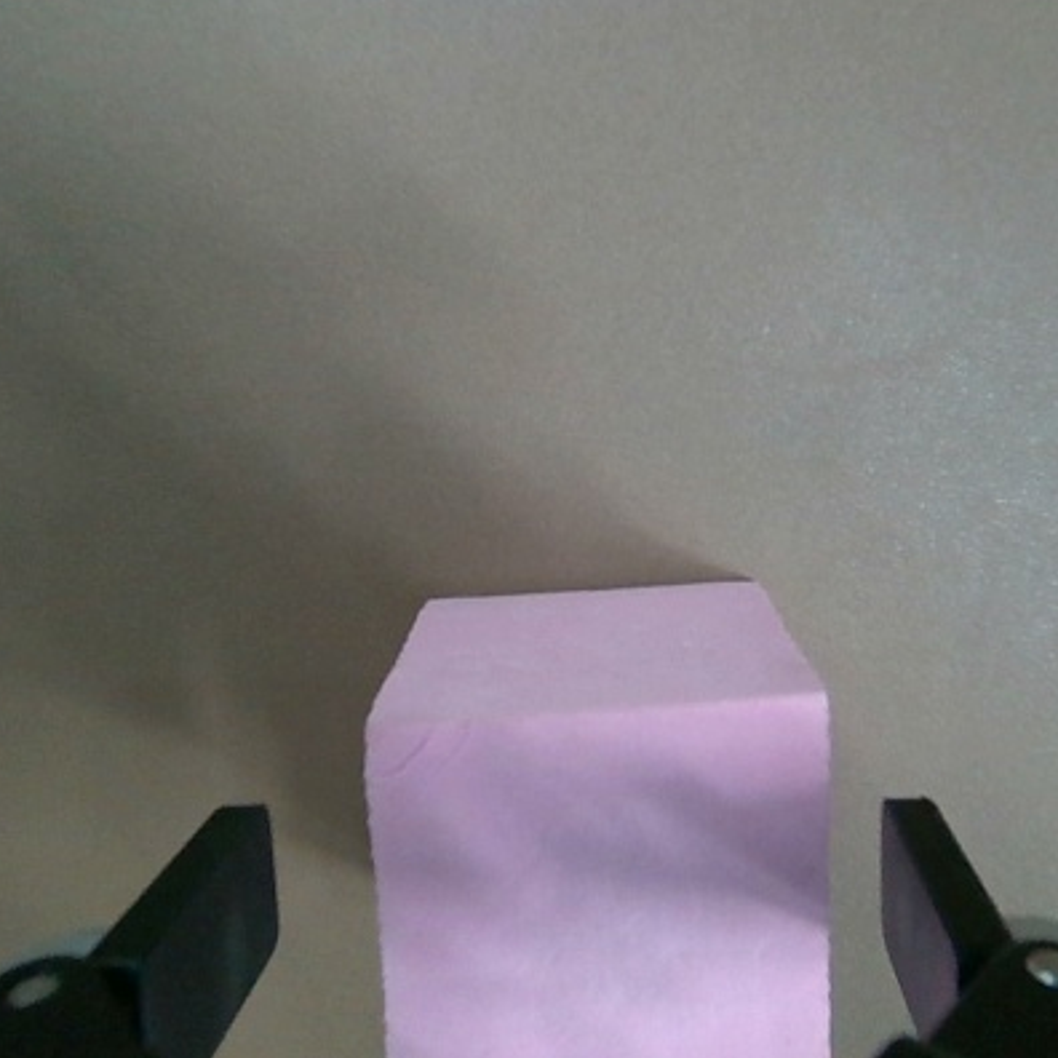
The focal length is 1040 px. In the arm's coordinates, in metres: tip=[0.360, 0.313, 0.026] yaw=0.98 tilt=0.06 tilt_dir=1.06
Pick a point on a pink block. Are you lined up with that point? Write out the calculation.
Pink block: pixel (599, 861)
Where the gripper would land: (579, 815)
Gap right in the picture ≈ 0.002 m
Gap up in the picture ≈ 0.007 m (measured in the arm's xy plane; from this camera angle, the point appears below the landing spot)
Picture right, in the arm's axes = (cos(yaw), sin(yaw)) = (cos(0.98), sin(0.98)) = (0.557, 0.830)
Picture up, in the arm's axes = (-sin(yaw), cos(yaw)) = (-0.830, 0.557)
Move = gap right × picture right + gap up × picture up = 0.002 × (0.557, 0.830) + 0.007 × (-0.830, 0.557) = (-0.005, 0.006) m
Target = tip + move = (0.360, 0.313) + (-0.005, 0.006) = (0.355, 0.319) m
Length of the move = √((-0.005)² + 0.006²) = 0.008 m
Lined up (within 0.02 m)? 0.008 < 0.02, so yes
